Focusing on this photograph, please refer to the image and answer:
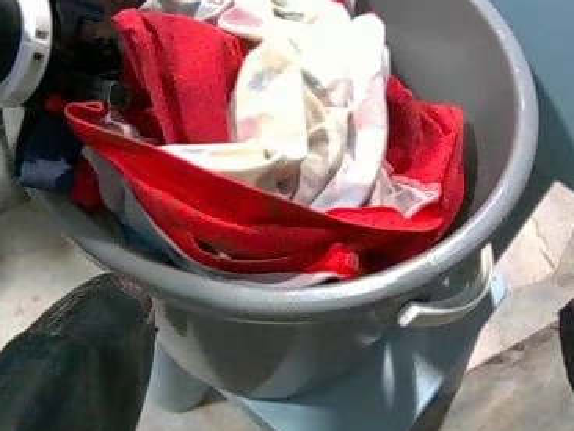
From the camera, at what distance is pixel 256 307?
311 mm

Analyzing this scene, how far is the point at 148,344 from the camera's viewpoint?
10.0 cm

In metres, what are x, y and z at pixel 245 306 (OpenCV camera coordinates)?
(-0.020, 0.045, 0.310)

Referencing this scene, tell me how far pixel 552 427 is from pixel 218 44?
2.469 feet

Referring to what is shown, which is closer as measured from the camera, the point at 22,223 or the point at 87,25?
the point at 87,25

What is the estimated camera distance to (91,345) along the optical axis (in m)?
0.08

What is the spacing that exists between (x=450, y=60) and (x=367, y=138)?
0.14m

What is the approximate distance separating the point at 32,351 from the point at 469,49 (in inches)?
17.53

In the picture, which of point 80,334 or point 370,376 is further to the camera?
point 370,376

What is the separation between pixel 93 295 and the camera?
0.286 ft

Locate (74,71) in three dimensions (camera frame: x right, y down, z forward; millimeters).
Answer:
(-110, -74, 335)

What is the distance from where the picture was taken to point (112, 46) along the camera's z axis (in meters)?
0.35

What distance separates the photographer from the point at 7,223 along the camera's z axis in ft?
3.22

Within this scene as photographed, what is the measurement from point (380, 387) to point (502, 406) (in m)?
0.35

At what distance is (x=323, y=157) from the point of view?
1.179 feet

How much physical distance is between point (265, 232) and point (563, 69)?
294mm

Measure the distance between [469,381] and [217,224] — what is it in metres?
0.69

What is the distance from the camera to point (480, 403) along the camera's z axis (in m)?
0.87

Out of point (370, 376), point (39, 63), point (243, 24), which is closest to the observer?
point (39, 63)

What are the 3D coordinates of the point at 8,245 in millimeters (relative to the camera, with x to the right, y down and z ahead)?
(-420, 47, 961)

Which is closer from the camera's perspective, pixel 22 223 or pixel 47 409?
pixel 47 409

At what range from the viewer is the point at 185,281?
1.015 ft

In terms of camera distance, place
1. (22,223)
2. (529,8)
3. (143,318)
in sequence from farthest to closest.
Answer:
1. (22,223)
2. (529,8)
3. (143,318)
